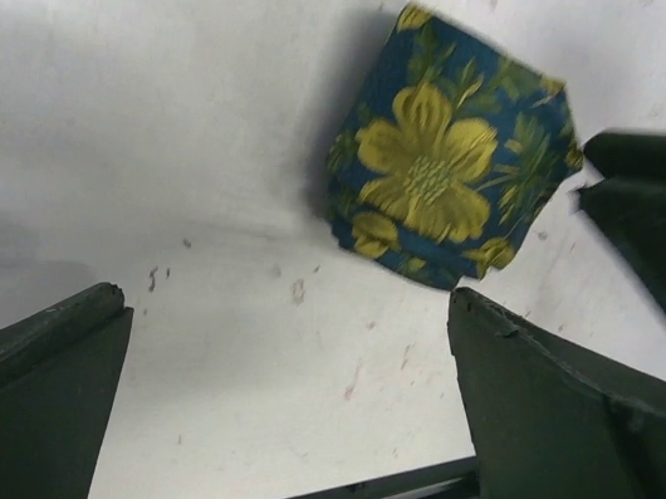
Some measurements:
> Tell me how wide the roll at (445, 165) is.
It's about 7.4 centimetres across.
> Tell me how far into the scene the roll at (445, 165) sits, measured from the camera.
Its depth is about 16.6 centimetres.
